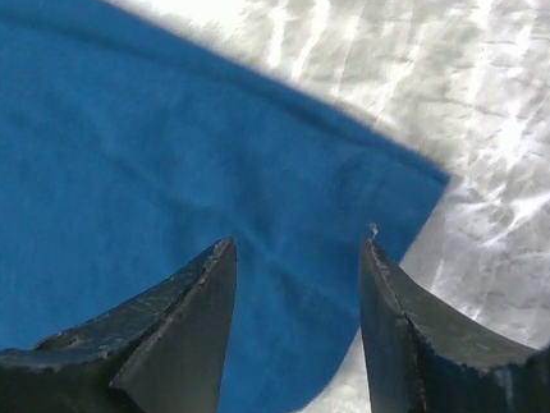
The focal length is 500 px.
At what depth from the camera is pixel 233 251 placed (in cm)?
14.6

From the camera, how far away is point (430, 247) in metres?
0.19

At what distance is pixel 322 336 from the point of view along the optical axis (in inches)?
8.24

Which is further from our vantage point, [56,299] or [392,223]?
[56,299]

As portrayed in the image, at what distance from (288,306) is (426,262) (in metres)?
0.06

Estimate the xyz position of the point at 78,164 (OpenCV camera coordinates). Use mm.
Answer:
(-80, -17, 211)

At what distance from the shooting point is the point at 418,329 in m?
0.08

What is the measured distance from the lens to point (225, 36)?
0.621 ft

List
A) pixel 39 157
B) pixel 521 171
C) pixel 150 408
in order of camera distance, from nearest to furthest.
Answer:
pixel 150 408
pixel 521 171
pixel 39 157

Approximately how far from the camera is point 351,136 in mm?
186

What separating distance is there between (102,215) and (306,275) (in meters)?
0.09

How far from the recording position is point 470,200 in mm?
186

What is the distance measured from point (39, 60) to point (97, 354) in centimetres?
16.9

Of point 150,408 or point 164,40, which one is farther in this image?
point 164,40

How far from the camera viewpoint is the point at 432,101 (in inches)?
7.08

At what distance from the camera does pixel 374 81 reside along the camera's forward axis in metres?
0.18

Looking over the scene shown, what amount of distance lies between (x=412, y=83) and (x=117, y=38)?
0.365 ft

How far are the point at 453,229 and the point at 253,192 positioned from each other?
7.8 cm

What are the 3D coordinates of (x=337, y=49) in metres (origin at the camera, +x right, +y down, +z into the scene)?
(0.023, -0.058, 0.182)

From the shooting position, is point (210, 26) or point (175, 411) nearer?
point (175, 411)

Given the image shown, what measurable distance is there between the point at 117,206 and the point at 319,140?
88 millimetres

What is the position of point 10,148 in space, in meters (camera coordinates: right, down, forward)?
(-0.109, -0.024, 0.216)

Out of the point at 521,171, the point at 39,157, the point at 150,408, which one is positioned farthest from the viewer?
the point at 39,157
